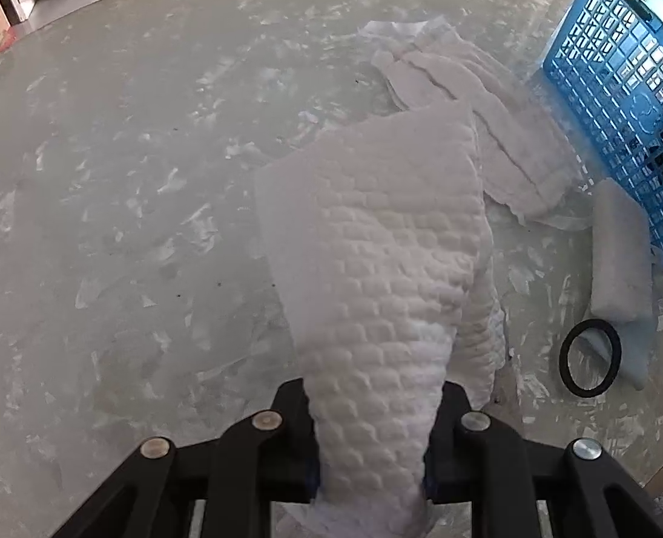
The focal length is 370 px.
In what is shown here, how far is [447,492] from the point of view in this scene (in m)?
0.06

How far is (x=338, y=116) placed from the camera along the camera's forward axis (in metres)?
0.21

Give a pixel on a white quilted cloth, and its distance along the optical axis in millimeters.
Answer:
[388,272], 79 millimeters

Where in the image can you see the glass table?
(60, 211)

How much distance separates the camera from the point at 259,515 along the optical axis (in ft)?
0.18

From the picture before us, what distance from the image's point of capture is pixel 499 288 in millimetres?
187

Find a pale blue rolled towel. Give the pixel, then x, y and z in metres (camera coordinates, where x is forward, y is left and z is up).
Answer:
(621, 265), at (0.169, -0.168, 0.000)

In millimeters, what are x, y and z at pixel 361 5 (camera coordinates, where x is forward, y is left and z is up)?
(247, -19, 214)

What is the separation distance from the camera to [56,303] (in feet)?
0.52

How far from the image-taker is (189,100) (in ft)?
0.66

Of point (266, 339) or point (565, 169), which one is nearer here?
point (266, 339)

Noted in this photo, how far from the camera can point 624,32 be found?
0.14 m

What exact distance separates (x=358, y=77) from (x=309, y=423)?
21.4cm

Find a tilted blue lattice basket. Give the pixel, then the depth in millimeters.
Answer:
(660, 114), 144 millimeters

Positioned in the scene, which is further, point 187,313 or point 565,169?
point 565,169

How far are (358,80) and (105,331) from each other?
210 millimetres

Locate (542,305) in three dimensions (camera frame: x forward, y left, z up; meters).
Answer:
(0.187, -0.119, -0.022)

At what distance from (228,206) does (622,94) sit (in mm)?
259

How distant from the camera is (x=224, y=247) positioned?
0.18 metres

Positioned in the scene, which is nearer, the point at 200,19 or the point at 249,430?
the point at 249,430

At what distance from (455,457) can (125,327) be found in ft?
0.52

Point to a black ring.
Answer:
(591, 359)
